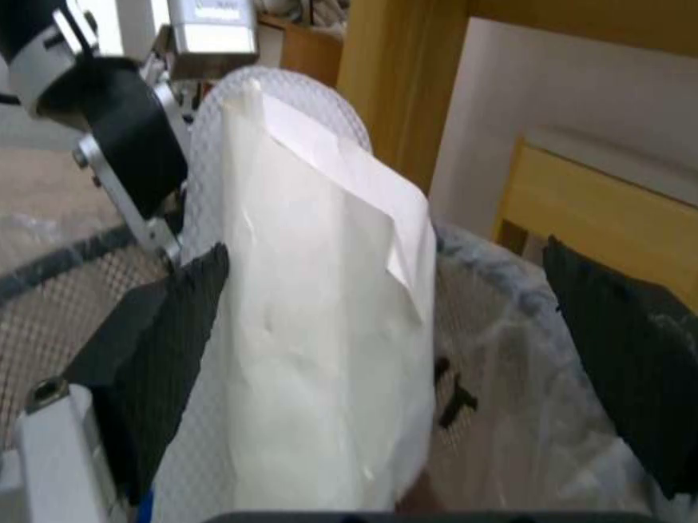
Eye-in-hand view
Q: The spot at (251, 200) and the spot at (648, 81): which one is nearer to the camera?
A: The spot at (251, 200)
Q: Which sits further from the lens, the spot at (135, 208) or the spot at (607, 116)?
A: The spot at (607, 116)
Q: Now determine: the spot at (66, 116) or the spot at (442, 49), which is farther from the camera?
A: The spot at (442, 49)
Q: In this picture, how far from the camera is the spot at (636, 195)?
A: 64.6 centimetres
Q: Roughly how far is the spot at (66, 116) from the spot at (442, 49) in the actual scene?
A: 93.7 centimetres
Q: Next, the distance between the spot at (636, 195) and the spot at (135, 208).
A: 74.7 centimetres
